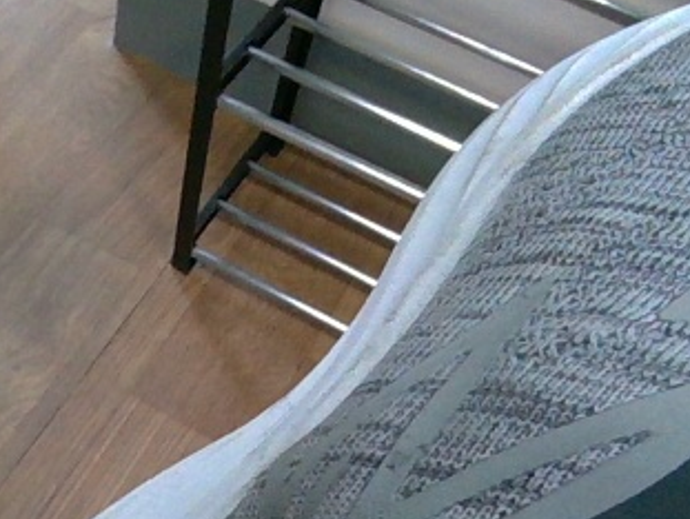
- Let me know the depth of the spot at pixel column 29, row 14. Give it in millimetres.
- 993 millimetres.
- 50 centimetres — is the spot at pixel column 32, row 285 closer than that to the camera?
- No.
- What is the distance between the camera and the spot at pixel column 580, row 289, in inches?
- 4.2 inches.
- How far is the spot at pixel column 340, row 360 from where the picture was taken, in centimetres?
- 15.5 centimetres.
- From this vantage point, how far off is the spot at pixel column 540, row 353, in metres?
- 0.097 metres.
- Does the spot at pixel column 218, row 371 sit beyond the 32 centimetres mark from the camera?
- Yes.
